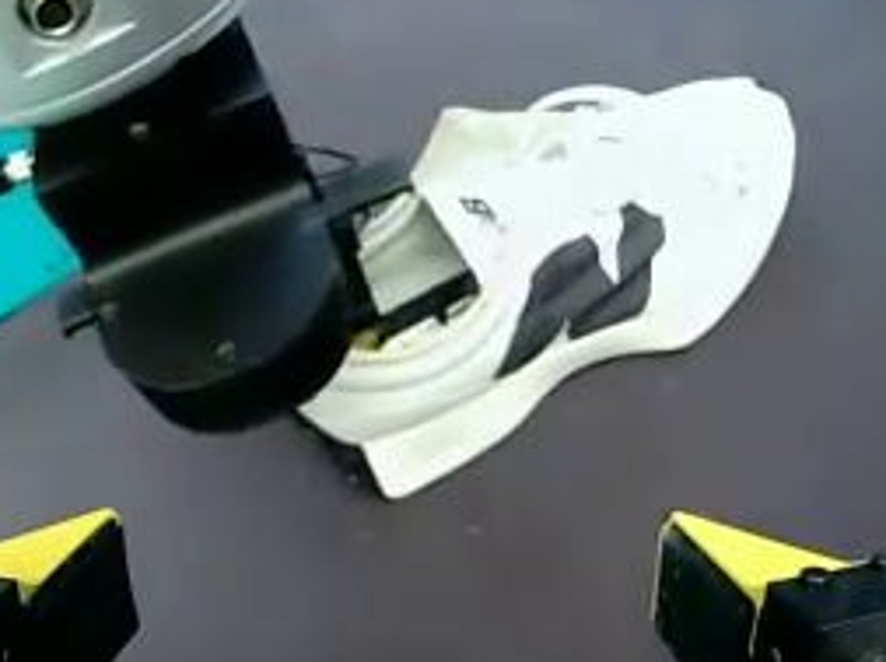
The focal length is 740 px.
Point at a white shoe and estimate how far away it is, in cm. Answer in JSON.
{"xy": [607, 211], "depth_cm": 29.9}
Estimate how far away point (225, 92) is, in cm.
18.3
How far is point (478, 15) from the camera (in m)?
0.569
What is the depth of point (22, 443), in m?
0.432
